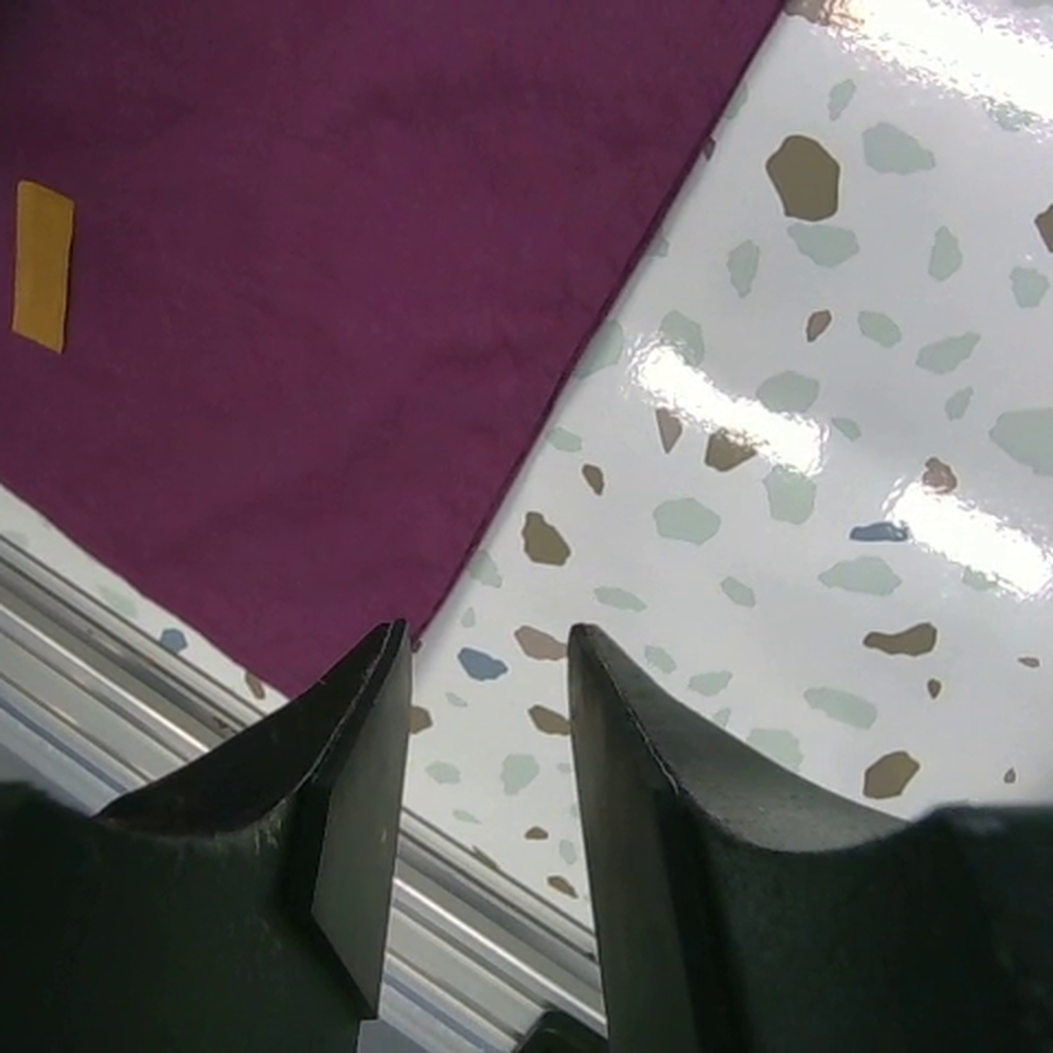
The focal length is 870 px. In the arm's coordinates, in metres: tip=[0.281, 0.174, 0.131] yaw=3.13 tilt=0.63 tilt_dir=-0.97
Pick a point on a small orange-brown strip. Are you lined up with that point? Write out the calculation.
Small orange-brown strip: at (42, 209)
Spot straight below the gripper: (651, 460)
Gap right in the picture ≈ -0.221 m
Gap up in the picture ≈ 0.068 m
Picture right, in the arm's axes = (cos(yaw), sin(yaw)) = (cos(3.13), sin(3.13)) = (-1.000, 0.012)
Picture up, in the arm's axes = (-sin(yaw), cos(yaw)) = (-0.012, -1.000)
Move = gap right · picture right + gap up · picture up = -0.221 · (-1.000, 0.012) + 0.068 · (-0.012, -1.000) = (0.220, -0.071) m
New position = tip + move = (0.281, 0.174) + (0.220, -0.071) = (0.501, 0.103) m
Distance to move = √(0.220² + (-0.071)²) = 0.231 m
Lined up (within 0.02 m)? 0.231 ≥ 0.02, so no
